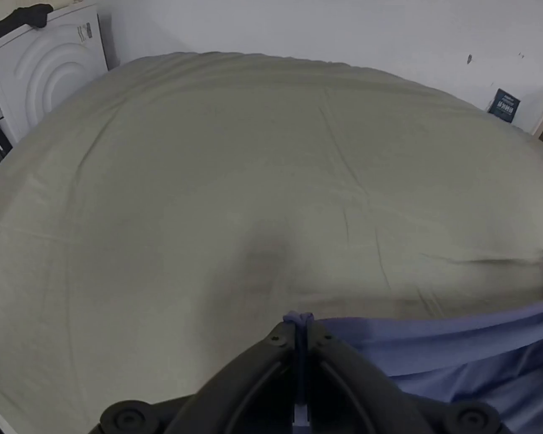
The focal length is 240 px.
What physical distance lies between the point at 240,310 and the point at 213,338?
0.118 feet

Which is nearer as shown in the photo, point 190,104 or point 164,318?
point 164,318

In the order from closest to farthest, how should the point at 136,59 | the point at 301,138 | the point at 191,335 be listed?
the point at 191,335, the point at 301,138, the point at 136,59

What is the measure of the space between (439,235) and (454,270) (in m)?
0.05

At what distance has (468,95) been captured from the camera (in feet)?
2.39

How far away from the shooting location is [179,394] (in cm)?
15.7

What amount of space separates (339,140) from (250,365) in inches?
14.41

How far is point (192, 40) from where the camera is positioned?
80.9 centimetres

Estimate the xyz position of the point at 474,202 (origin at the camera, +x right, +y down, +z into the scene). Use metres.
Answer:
(0.330, -0.025, 0.294)

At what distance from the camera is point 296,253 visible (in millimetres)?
240

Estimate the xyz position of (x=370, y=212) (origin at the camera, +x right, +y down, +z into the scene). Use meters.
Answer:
(0.120, -0.006, 0.275)

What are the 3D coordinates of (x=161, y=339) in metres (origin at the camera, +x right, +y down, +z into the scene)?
(-0.103, 0.110, 0.186)

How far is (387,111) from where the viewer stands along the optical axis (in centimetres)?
46.3

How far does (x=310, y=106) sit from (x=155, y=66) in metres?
0.59

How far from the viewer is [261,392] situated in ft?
0.20

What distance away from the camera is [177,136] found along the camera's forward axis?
370 mm

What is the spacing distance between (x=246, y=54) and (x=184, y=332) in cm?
86.4

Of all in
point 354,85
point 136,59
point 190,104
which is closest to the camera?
point 190,104

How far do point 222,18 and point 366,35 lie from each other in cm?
57.2

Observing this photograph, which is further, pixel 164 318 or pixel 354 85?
pixel 354 85

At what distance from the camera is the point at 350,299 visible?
0.686 ft

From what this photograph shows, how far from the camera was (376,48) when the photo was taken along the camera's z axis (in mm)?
716

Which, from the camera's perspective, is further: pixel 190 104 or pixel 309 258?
pixel 190 104
